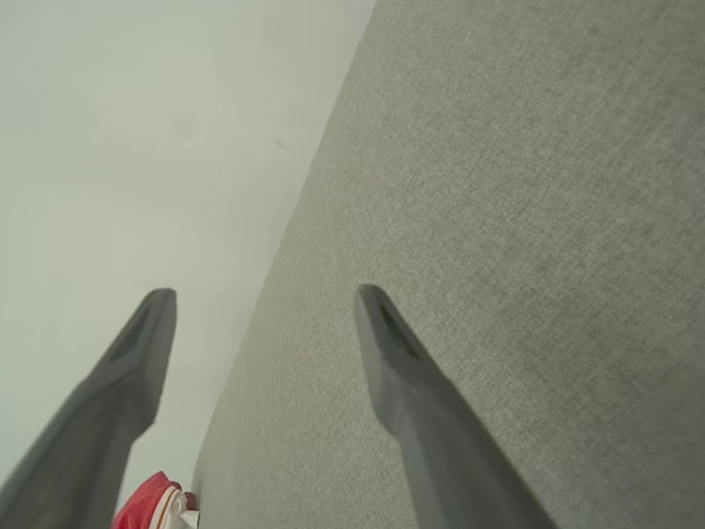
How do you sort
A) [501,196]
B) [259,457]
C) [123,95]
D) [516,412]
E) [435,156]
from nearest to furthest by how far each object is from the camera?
[516,412]
[501,196]
[435,156]
[259,457]
[123,95]

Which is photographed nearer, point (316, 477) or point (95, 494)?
point (95, 494)

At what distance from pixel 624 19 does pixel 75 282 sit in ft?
2.383

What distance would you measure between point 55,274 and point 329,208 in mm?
530

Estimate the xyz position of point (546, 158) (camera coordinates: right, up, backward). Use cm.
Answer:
(6.8, 3.7, -17.2)

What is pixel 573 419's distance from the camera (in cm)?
14.5

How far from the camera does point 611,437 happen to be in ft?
0.445

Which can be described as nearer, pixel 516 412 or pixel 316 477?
pixel 516 412

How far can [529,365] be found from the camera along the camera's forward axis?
0.532ft

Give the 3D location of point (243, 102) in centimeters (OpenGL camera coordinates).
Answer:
(-13.8, 20.7, -56.7)

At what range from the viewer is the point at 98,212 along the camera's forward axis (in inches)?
23.54

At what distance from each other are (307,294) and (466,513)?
0.942 feet

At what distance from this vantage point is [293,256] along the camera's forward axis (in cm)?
40.9

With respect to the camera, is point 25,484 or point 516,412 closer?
point 25,484

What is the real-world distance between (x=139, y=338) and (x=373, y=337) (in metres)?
0.049

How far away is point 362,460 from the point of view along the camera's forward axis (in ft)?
0.762

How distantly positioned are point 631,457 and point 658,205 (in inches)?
2.78

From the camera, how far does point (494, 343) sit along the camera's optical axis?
0.177 metres

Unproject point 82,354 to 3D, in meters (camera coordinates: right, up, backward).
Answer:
(-0.477, -0.159, -0.726)

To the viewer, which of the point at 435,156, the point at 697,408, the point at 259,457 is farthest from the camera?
the point at 259,457

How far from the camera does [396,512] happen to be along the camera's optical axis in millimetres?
204

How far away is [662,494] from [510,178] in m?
0.114

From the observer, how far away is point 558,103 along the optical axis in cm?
17.2
